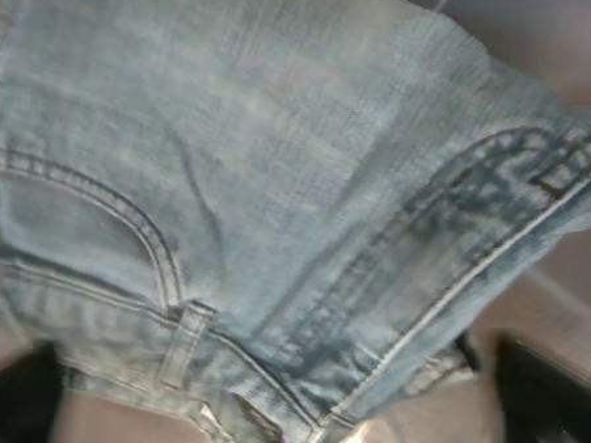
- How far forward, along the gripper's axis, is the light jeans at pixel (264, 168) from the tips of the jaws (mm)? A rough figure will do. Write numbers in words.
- ninety-five millimetres
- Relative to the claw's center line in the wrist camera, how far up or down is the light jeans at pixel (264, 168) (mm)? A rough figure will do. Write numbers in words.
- up twelve millimetres
